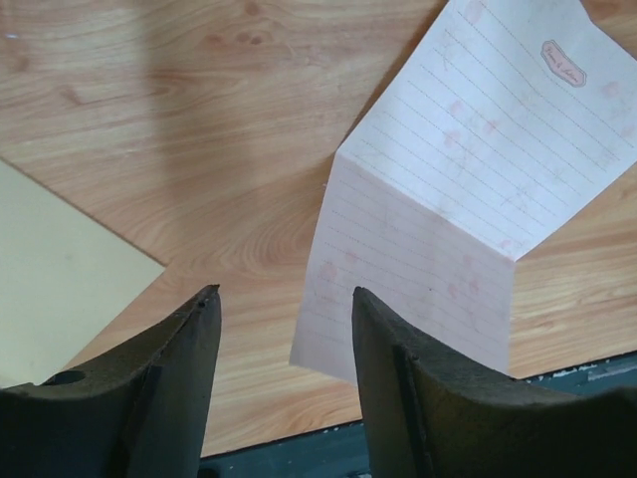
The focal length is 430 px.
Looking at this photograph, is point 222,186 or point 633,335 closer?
point 222,186

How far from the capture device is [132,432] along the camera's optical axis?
0.200 ft

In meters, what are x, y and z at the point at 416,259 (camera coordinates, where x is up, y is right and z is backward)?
(-0.010, 0.049, -0.222)

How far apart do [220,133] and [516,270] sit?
204 mm

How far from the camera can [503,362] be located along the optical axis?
23.1 cm

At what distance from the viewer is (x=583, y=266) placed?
297mm

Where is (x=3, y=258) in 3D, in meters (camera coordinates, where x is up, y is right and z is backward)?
(-0.009, -0.146, -0.188)

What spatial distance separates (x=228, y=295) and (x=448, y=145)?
13.9cm

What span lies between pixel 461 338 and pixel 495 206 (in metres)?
0.078

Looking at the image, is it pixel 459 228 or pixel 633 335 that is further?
pixel 633 335

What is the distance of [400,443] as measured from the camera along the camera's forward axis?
8.4 centimetres

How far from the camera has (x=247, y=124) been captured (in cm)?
18.7

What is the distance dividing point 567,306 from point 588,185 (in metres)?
0.100

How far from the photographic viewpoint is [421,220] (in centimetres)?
23.2

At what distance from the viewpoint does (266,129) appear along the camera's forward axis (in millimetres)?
191

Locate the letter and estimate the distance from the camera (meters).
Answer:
(477, 180), 0.236 meters

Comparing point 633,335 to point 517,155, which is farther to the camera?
point 633,335

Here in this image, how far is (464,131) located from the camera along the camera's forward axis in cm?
21.8
